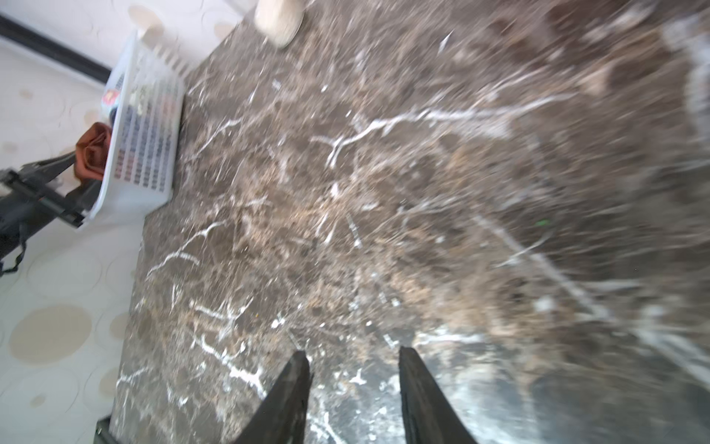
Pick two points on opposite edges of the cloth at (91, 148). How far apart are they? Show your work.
Real span ≈ 10.2 cm
Edge pixels: (86, 179), (96, 122)
Span in the image = √((96 - 86)² + (179 - 122)²) = 58 px
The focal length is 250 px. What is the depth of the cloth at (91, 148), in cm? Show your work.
Distance = focal length · real span / span in the image = 250 · 10.2 / 58 = 44.0 cm
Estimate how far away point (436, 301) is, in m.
0.176
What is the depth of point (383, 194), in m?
0.217
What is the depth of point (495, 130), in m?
0.174
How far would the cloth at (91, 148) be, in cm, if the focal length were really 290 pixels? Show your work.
Distance = focal length · real span / span in the image = 290 · 10.2 / 58 = 51.0 cm
